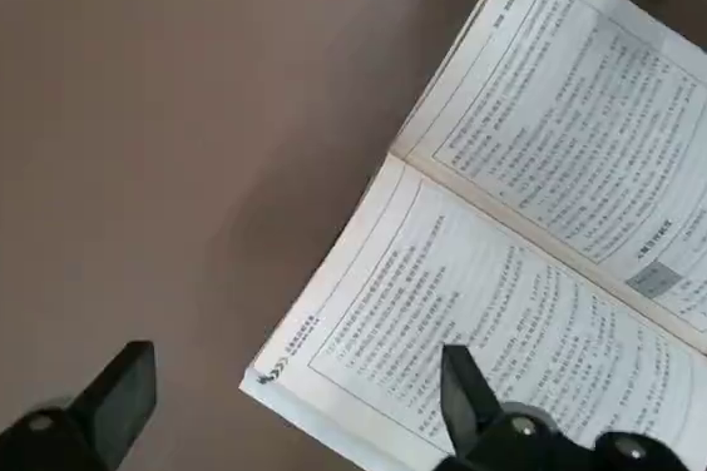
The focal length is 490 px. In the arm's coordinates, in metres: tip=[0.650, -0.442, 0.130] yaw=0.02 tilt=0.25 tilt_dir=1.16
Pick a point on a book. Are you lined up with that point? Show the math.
Book: pixel (538, 223)
Spot straight below the gripper: (294, 310)
Offset right in the picture ~ 0.143 m
Offset up in the picture ~ 0.045 m
Picture right, in the arm's axes = (cos(yaw), sin(yaw)) = (cos(0.02), sin(0.02)) = (1.000, 0.020)
Picture up, in the arm's axes = (-sin(yaw), cos(yaw)) = (-0.020, 1.000)
Move = offset right * picture right + offset up * picture up = 0.143 * (1.000, 0.020) + 0.045 * (-0.020, 1.000) = (0.142, 0.048) m
Goal = tip + move = (0.650, -0.442) + (0.142, 0.048) = (0.792, -0.394) m
Distance to move = sqrt(0.142**2 + 0.048**2) = 0.150 m
Lined up (within 0.02 m)? 0.150 >= 0.02, so no
